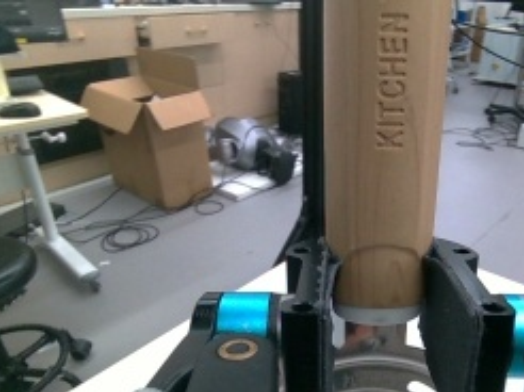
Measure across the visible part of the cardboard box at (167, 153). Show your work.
Real span: about 70.2 cm
Edge pixels: (135, 77), (188, 200)
Span in the image = sqrt((188 - 135)^2 + (200 - 77)^2) = 134 px
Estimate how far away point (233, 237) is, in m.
2.05
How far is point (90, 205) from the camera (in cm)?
229.6
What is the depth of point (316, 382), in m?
0.08
